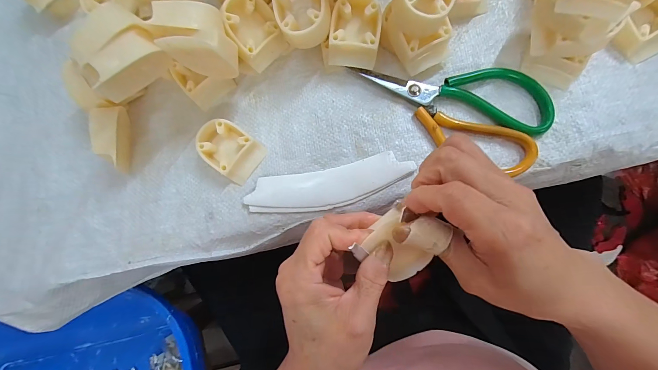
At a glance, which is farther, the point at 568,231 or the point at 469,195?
the point at 568,231

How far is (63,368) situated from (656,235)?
1492 millimetres

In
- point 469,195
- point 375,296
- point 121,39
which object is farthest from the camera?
point 121,39

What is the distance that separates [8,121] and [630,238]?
1423mm

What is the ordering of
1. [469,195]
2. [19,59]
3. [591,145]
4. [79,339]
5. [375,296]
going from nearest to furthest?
[469,195] → [375,296] → [591,145] → [19,59] → [79,339]

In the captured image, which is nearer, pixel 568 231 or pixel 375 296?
pixel 375 296

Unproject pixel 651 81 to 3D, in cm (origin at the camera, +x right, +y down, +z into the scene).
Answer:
(29.0, -9.3, 25.5)

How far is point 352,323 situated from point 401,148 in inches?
6.60

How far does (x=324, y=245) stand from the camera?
0.562ft

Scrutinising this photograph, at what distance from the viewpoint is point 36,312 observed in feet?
0.93

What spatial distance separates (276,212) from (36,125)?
300mm

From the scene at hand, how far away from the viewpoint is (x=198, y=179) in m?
0.29

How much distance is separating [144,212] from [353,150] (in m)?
0.22

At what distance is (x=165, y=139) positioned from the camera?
29.9cm

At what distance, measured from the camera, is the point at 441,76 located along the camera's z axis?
0.918 ft

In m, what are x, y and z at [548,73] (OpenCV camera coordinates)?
(0.203, -0.104, 0.263)

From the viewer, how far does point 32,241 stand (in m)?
0.28

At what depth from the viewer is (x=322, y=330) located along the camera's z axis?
0.17 m

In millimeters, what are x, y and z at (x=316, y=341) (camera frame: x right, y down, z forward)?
(-8, 93, 168)

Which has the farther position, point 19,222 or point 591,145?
point 19,222

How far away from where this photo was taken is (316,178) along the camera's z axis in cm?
27.0

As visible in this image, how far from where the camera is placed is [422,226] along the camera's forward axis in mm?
167

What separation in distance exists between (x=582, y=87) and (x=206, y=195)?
37.2 centimetres
